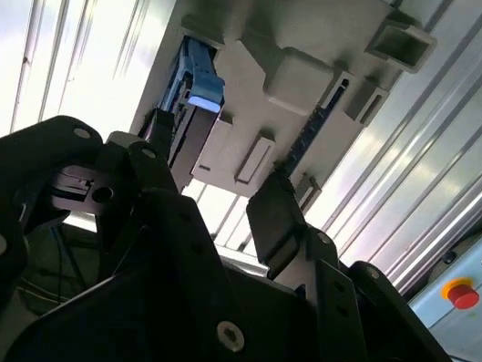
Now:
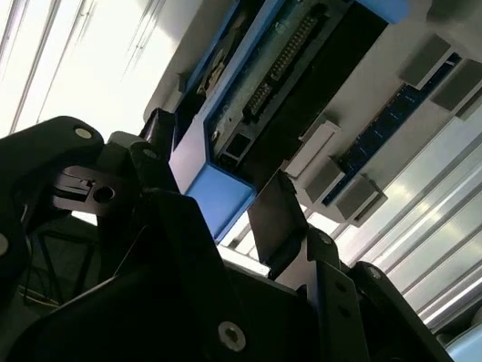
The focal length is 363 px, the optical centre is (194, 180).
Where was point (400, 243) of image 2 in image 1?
[353, 220]
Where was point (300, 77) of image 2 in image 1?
[181, 137]
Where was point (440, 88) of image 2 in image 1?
[351, 97]
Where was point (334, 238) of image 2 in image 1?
hidden
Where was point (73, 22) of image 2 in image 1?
[63, 86]
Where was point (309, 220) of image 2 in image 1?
hidden
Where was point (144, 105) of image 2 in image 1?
hidden
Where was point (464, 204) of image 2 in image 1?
[400, 183]
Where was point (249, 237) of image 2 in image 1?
[225, 229]
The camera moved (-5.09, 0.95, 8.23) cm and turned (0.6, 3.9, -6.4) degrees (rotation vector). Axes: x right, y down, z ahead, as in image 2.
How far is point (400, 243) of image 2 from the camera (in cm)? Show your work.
In image 1: (353, 220)
Lens distortion: small
Corrected for the turn = (353, 220) rotated by (-0.6, -3.9, 6.4) degrees = (319, 238)
Shift in x = 319 - 400 = -81 px
Pixels from centre = 319 - 194 = 125 px
Depth = (focal length * move right - pixels from centre * move ahead) / shift = (363 * (-5.09) - 125 * 8.23) / (-81) = (-1847.67 - 1028.75) / (-81) = -2876.42 / (-81) = 35.5 cm
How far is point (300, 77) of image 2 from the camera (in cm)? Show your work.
In image 1: (181, 137)
Lens distortion: small
Corrected for the turn = (181, 137) rotated by (-0.6, -3.9, 6.4) degrees = (161, 138)
Shift in x = 161 - 300 = -139 px
Pixels from centre = 161 - 194 = -33 px
Depth = (focal length * move right - pixels from centre * move ahead) / shift = (363 * (-5.09) - (-33) * 8.23) / (-139) = (-1847.67 - (-271.59)) / (-139) = -1576.08 / (-139) = 11.3 cm
